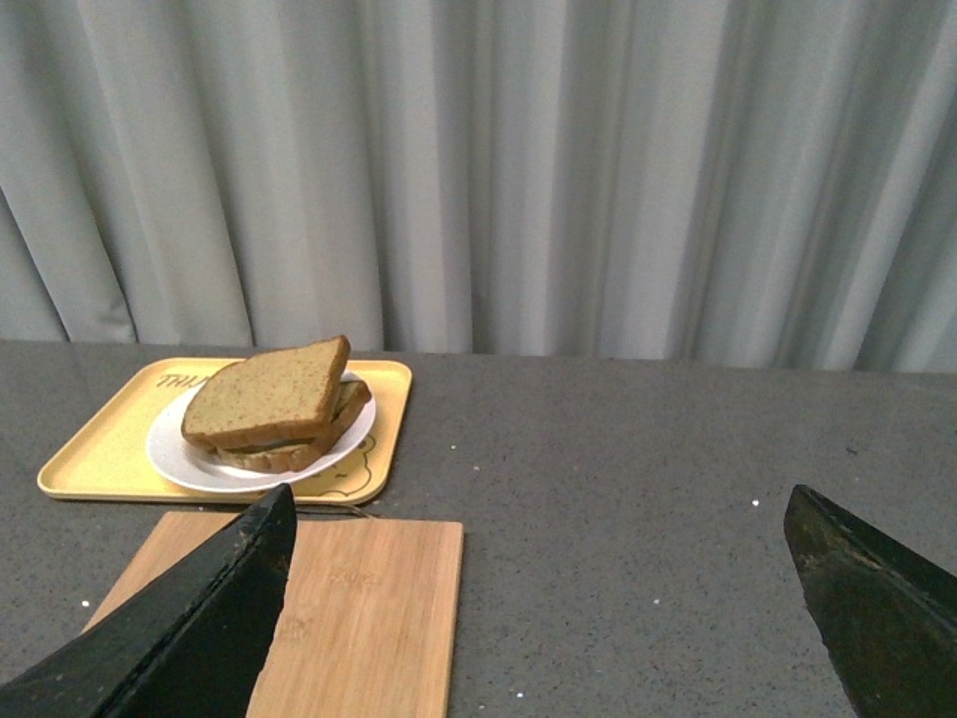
how far left or right do the fingers have to go to be in line with the slice at pixel 271,397
Use centimetres. Answer: left: 18.7 centimetres
What forward distance along the gripper's axis separates the fingertips from the slice at pixel 271,397? Use centimetres. Answer: 35.2 centimetres
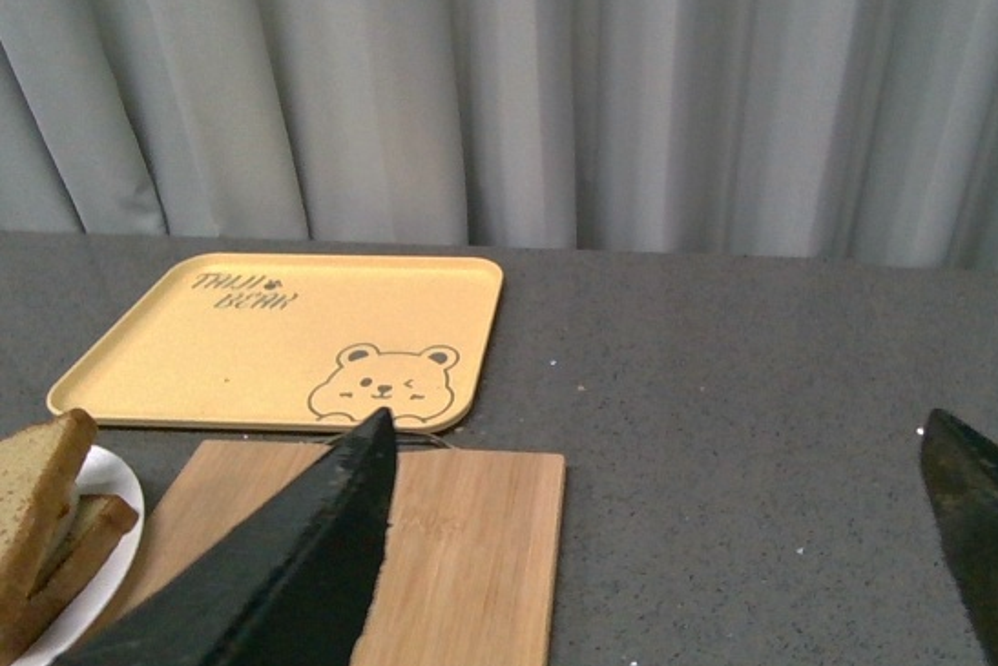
how far left or right do the fingers have to go to be in line with the slice at pixel 103,519
Use centimetres. Answer: left: 26.7 centimetres
What forward distance along the gripper's axis separates the fingertips from the slice at pixel 103,519? Use centimetres. Answer: 18.9 centimetres
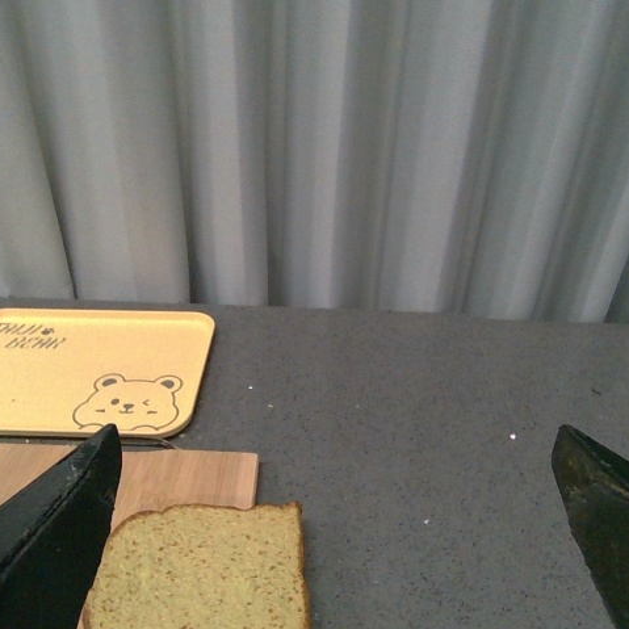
how far left or right do the fingers have to go to be in line with the slice at pixel 197,567
Use centimetres. Answer: left: 6.7 centimetres
What forward distance along the gripper's axis separates the fingertips from the slice at pixel 197,567? Use centimetres. Answer: 14.7 centimetres
